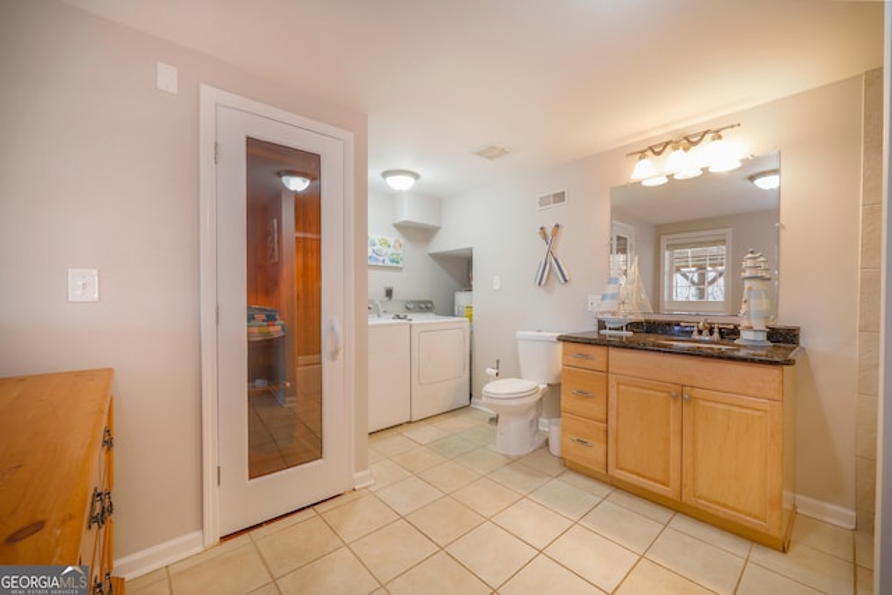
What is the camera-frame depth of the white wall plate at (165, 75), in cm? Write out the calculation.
Edges: (167, 63), (167, 92)
True size across the line of sight ≈ 12.3 cm
Apparent size = 92 − 63 = 29 px
Focal length ≈ 360 px
Distance from the camera = focal length × true size / apparent size = 360 × 12.3 / 29 = 152.7 cm
